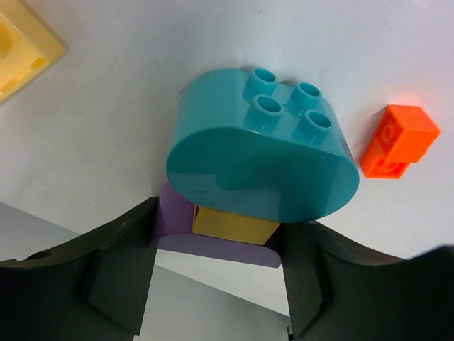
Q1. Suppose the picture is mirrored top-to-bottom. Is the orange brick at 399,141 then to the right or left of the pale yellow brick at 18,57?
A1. right

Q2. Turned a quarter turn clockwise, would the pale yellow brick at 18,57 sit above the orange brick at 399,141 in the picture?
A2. yes

